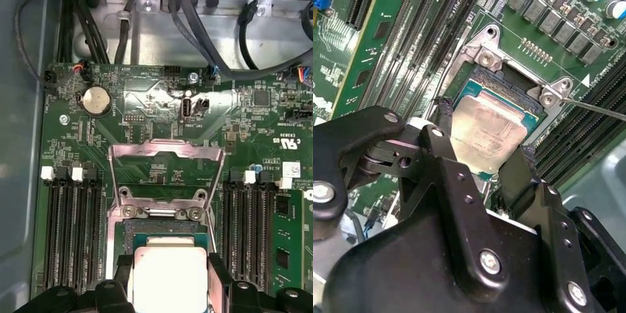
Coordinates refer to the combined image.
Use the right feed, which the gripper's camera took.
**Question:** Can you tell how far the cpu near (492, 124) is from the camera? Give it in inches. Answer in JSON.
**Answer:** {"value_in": 5.6}

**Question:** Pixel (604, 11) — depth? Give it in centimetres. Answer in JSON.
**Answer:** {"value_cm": 13.8}

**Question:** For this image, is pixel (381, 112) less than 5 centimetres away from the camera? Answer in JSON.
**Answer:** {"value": false}

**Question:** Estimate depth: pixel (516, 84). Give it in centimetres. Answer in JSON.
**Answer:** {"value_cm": 16.2}

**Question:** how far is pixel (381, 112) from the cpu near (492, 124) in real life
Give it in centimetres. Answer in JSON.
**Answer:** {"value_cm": 6.2}

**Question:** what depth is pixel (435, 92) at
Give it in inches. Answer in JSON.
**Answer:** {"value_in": 6.5}

